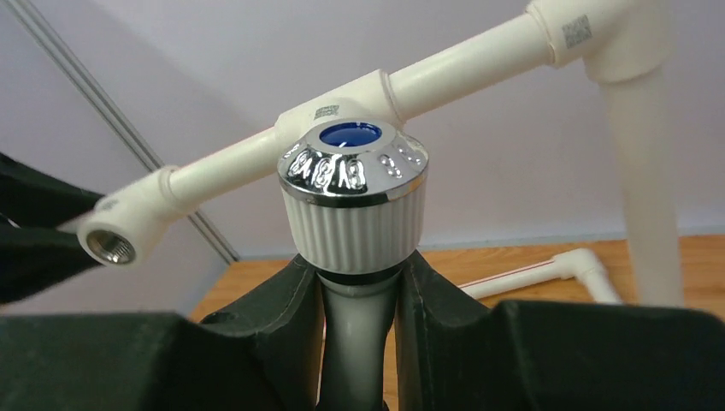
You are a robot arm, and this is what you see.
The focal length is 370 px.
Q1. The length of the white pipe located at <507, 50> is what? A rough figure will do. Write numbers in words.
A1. seven centimetres

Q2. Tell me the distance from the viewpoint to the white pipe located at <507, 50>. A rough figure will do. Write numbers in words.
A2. seventeen centimetres

